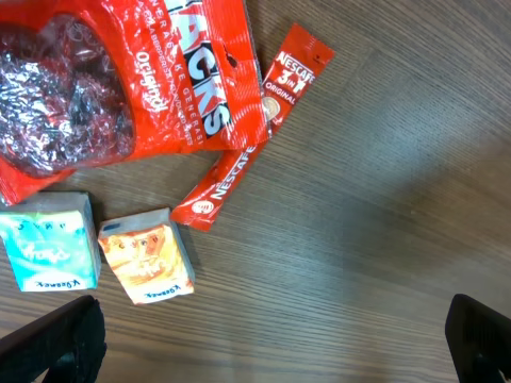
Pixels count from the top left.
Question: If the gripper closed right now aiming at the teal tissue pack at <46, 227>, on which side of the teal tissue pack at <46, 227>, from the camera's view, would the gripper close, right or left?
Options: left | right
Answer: right

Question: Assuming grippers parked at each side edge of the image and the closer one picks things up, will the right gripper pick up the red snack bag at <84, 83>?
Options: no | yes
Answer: no

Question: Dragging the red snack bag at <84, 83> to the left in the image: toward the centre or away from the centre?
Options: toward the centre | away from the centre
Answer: away from the centre

